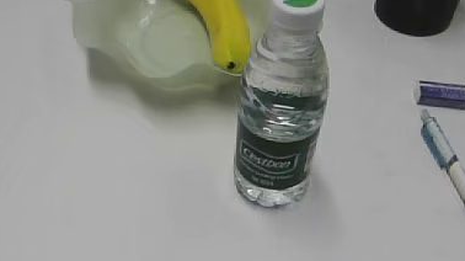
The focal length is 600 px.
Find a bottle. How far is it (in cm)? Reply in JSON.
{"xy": [279, 104], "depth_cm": 37.5}
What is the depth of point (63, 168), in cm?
47.1
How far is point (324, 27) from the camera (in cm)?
59.6
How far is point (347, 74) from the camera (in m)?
0.56
